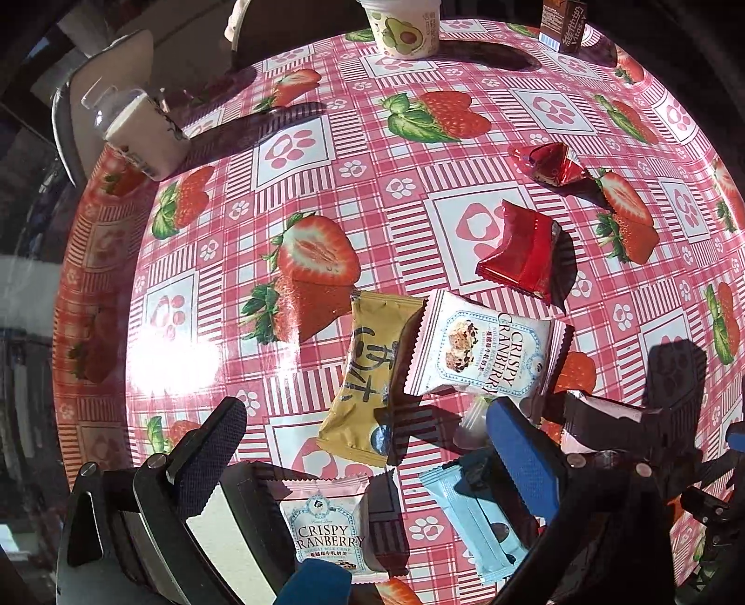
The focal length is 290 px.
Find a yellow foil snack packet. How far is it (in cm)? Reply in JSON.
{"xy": [355, 431], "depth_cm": 14.7}
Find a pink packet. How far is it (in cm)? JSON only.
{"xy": [469, 347], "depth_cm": 13.7}
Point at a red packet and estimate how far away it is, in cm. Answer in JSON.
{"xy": [552, 164], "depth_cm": 14.6}
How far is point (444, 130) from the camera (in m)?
0.192
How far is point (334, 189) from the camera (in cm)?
19.5
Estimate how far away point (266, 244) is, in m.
0.194
